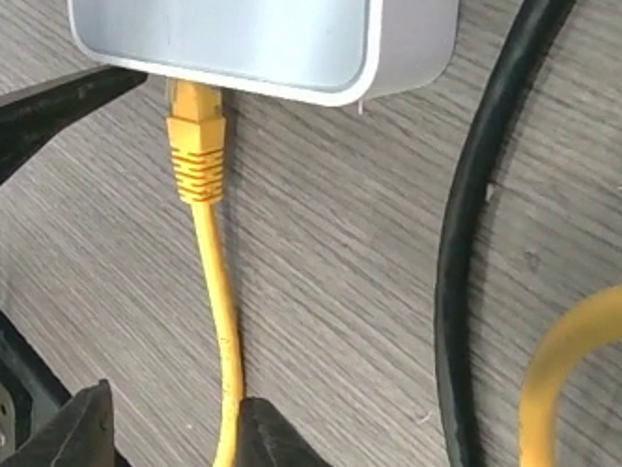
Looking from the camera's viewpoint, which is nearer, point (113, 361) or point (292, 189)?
point (292, 189)

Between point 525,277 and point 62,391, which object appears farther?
point 62,391

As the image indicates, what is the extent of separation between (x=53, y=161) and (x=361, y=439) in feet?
0.499

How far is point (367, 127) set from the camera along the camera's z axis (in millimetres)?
179

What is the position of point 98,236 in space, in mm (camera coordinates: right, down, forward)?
(-74, 1, 273)

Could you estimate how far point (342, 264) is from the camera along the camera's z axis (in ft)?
0.635

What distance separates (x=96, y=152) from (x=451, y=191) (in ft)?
0.450

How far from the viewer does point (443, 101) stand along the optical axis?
0.539ft

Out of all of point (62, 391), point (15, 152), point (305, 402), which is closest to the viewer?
point (15, 152)

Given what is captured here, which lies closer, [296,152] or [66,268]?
[296,152]

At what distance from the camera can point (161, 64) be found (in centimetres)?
18.5

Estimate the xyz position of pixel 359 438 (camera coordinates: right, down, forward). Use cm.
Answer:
(1.2, 5.2, 20.4)

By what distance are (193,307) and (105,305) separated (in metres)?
0.054

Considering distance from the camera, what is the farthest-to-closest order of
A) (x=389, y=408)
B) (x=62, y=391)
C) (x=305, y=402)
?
(x=62, y=391) → (x=305, y=402) → (x=389, y=408)

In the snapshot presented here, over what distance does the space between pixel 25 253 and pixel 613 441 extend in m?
0.239

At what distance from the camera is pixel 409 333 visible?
0.184 meters

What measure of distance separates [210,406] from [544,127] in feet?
0.462

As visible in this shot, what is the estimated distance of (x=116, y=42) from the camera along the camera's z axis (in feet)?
0.640

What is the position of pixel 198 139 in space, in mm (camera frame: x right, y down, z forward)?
(-28, -23, 198)

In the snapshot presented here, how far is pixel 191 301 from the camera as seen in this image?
0.241m

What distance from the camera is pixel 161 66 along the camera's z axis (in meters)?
0.186

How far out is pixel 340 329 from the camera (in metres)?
0.199
